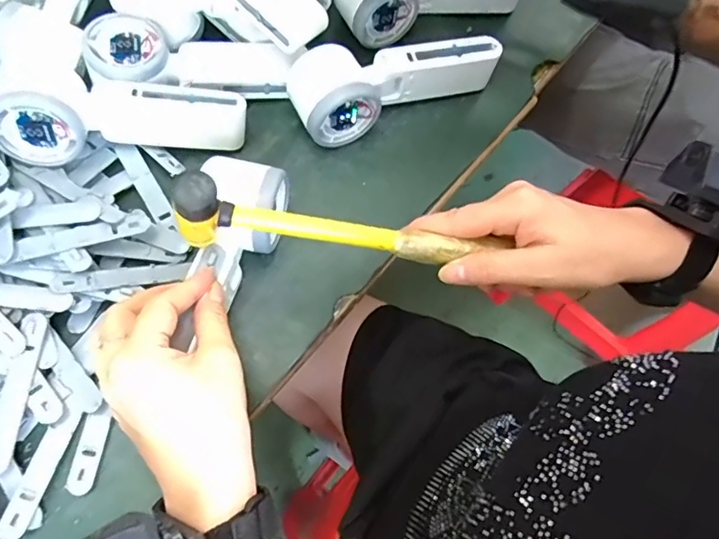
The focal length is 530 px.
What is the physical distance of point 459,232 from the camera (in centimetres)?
31.6

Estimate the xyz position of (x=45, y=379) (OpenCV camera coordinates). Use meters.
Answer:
(-0.196, 0.069, 0.325)

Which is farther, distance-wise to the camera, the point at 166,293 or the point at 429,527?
the point at 429,527

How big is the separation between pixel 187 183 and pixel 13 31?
0.725ft

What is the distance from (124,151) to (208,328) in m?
0.187

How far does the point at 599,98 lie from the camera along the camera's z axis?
58.1cm

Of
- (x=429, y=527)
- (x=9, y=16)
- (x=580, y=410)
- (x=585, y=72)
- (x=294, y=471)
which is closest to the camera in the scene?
(x=580, y=410)

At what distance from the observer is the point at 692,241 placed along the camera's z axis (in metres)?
0.307

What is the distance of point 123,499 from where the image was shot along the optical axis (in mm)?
320

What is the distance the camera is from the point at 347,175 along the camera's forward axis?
0.422 meters

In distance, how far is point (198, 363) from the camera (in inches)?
10.56

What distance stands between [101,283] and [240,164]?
0.121 metres

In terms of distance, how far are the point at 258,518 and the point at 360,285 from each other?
0.565 ft

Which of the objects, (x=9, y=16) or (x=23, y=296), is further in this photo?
(x=9, y=16)

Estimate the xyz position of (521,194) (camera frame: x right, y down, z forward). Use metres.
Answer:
(0.090, -0.042, 0.298)

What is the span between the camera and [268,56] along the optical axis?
425 millimetres

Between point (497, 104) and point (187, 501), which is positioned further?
point (497, 104)

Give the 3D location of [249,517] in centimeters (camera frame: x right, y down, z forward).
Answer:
(-5.3, 12.0, 25.4)

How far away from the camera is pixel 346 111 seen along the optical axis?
392 mm

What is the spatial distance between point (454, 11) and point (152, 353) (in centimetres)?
40.3

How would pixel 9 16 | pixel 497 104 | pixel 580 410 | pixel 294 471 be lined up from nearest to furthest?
pixel 580 410 → pixel 9 16 → pixel 497 104 → pixel 294 471

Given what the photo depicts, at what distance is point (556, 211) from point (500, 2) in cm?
27.4

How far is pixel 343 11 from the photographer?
44.8 centimetres
